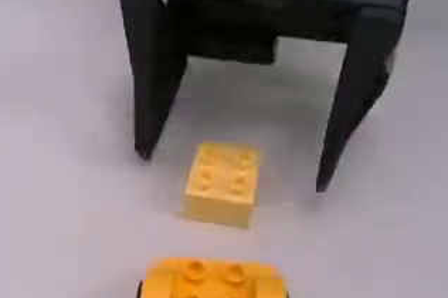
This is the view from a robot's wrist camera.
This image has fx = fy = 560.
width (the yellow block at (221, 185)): 3 centimeters
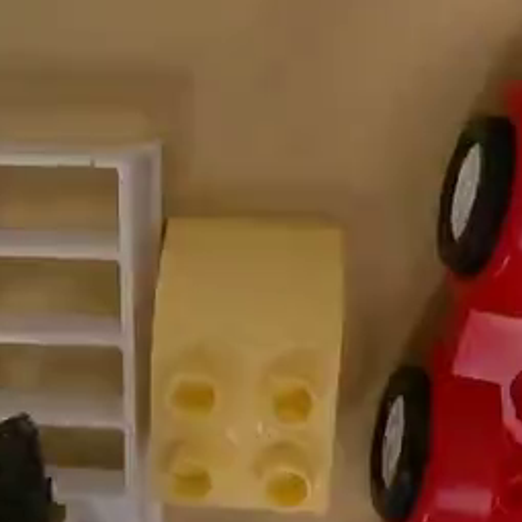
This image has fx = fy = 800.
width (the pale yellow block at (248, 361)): 3 centimeters
